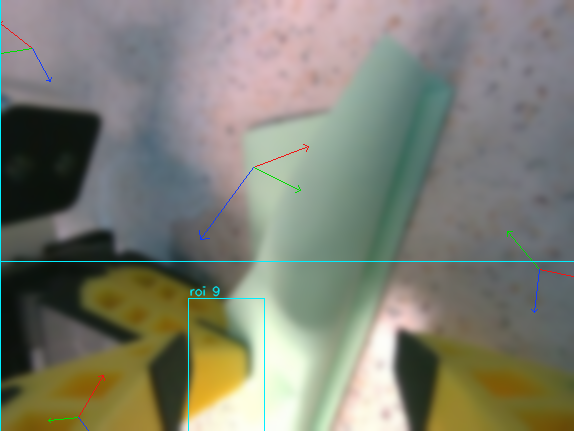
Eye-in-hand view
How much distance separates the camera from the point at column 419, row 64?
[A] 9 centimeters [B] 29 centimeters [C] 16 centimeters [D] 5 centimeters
[A]
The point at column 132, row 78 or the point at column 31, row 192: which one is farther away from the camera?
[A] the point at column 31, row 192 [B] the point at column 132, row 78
[B]
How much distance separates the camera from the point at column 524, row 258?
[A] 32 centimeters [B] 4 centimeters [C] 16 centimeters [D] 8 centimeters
[D]
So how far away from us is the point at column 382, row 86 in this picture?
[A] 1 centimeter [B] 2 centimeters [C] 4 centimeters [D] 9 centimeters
[D]
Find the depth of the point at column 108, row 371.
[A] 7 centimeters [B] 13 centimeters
[A]
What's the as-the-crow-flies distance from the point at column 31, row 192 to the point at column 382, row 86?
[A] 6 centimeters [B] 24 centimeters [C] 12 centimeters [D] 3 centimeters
[C]
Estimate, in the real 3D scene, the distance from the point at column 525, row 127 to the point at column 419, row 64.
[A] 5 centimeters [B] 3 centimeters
[B]
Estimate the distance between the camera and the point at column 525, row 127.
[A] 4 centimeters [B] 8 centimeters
[B]
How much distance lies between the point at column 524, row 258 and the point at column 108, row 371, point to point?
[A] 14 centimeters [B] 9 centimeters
[B]
